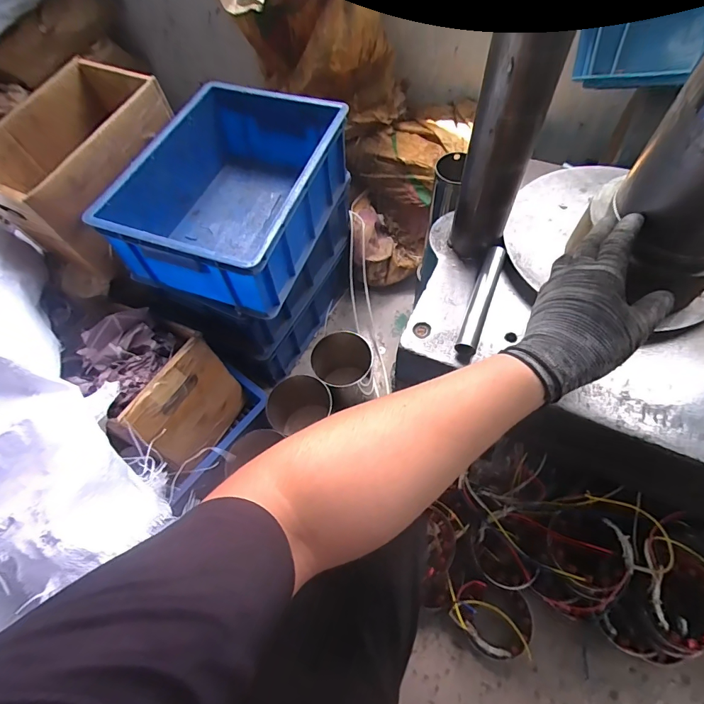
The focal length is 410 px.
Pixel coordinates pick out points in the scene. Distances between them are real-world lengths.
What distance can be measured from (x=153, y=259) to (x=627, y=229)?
2.093 ft

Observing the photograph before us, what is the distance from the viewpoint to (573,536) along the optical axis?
2.094 feet

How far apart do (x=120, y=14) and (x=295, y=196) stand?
3.604 feet

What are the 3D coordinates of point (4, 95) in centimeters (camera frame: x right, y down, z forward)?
(-94.3, -69.6, 109.9)

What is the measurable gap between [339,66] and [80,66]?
50.1cm

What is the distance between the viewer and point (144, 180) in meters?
0.713

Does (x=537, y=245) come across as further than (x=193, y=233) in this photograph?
No

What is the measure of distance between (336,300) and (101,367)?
560 mm

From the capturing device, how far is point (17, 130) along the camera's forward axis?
722mm

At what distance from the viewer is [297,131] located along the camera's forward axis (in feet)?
2.610

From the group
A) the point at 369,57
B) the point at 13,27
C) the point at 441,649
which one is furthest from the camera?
the point at 13,27

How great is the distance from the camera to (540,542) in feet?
2.134

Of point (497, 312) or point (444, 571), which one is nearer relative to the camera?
point (497, 312)

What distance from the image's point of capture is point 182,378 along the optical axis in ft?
2.219

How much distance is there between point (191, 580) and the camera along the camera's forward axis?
0.738ft

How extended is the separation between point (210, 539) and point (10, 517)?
0.411 metres

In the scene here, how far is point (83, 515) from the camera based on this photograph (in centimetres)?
46.2

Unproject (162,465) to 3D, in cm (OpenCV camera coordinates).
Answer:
(-26.3, 15.8, 56.3)

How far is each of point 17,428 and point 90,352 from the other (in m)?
0.236

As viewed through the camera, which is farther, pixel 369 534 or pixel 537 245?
pixel 537 245

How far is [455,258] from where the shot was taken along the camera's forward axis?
53.6 cm

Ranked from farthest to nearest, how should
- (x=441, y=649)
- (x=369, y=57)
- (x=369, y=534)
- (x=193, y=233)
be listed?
(x=369, y=57)
(x=193, y=233)
(x=441, y=649)
(x=369, y=534)

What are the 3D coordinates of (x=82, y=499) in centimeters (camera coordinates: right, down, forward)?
(-31.0, 17.0, 46.5)
